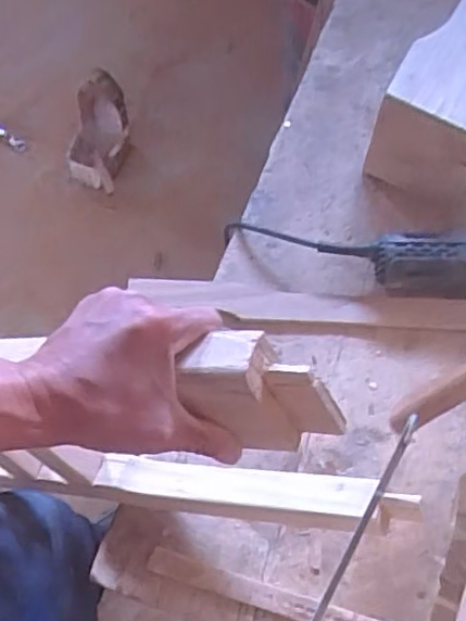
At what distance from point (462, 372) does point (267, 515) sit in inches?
7.46

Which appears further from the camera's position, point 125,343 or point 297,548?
point 297,548

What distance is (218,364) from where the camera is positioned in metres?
0.40

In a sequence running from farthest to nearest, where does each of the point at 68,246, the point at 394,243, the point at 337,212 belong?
the point at 68,246
the point at 337,212
the point at 394,243

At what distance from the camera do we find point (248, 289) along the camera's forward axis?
722 millimetres

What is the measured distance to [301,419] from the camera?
0.41 m

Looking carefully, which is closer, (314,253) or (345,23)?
(314,253)

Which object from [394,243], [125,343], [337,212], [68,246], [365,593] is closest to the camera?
[125,343]

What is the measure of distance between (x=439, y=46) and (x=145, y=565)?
1.910ft

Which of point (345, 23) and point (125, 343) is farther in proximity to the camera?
point (345, 23)

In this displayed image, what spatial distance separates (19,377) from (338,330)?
38.5 cm

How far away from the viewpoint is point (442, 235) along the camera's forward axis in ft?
2.27

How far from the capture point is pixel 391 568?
1.948 feet

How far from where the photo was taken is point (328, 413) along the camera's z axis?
0.41m

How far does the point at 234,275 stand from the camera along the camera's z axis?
737 millimetres

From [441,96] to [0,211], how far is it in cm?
117.9

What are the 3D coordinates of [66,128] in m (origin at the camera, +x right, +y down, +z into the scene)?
(-0.385, -0.419, 1.716)

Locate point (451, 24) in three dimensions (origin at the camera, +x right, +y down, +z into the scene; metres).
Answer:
(0.223, -0.288, 0.723)

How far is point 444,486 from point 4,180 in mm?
1365

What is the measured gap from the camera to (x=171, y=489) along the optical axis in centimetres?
57.5

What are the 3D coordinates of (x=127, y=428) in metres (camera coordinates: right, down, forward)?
(-0.059, 0.067, 0.392)

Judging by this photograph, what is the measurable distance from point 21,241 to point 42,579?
106.6 centimetres

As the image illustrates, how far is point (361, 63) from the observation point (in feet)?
2.86
